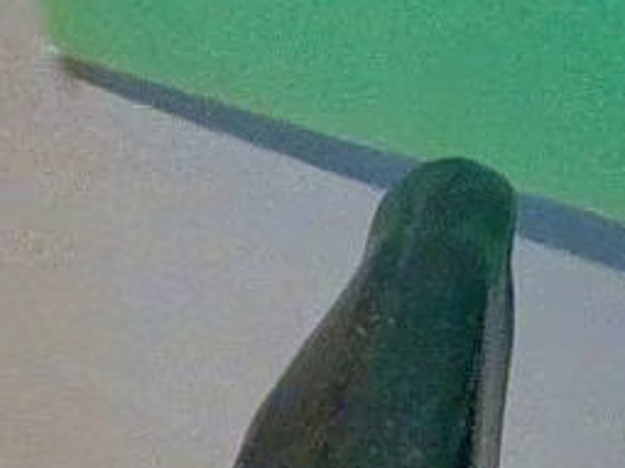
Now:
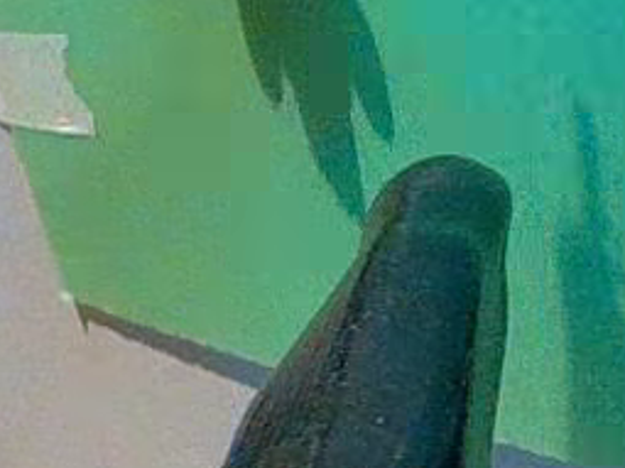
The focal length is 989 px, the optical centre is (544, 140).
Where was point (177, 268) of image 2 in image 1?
[226, 19]
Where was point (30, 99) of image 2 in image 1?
out of view
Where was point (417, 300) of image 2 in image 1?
on the gripper
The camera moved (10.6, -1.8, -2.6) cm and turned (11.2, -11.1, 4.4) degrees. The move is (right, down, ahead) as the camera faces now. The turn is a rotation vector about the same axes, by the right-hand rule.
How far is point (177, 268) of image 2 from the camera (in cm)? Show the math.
In image 1: (226, 19)
Lens distortion: small
Without the rotation = (226, 19) rotated by (-11.2, 11.1, -4.4) degrees = (428, 231)
Parallax in x = 428 - 177 = 251 px
Pixels from centre = 428 - 544 = -116 px
Depth = (focal length * move right - pixels from centre * move ahead) / parallax = (989 * 10.6 - (-116) * (-2.6)) / 251 = (10483.4 - 301.6) / 251 = 10181.8 / 251 = 40.6 cm
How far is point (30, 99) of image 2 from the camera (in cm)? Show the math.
In image 1: out of view, so can't triangulate
Depth ≈ 41.8 cm
